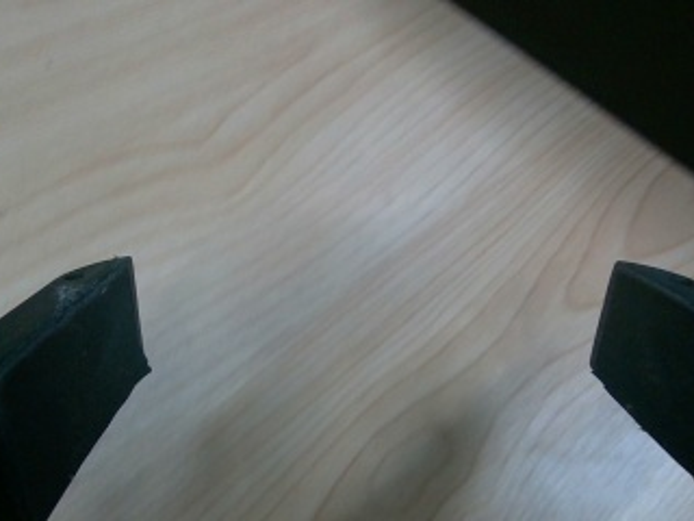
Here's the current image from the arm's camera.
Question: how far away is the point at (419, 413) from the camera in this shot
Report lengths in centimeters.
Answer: 12.1 cm

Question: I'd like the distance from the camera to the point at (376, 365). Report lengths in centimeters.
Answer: 12.7 cm

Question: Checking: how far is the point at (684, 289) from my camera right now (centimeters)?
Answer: 7.6 cm

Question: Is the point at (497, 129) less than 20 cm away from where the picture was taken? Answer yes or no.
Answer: Yes

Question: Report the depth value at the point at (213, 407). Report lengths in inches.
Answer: 4.7 in

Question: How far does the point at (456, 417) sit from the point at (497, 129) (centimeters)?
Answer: 10.3 cm

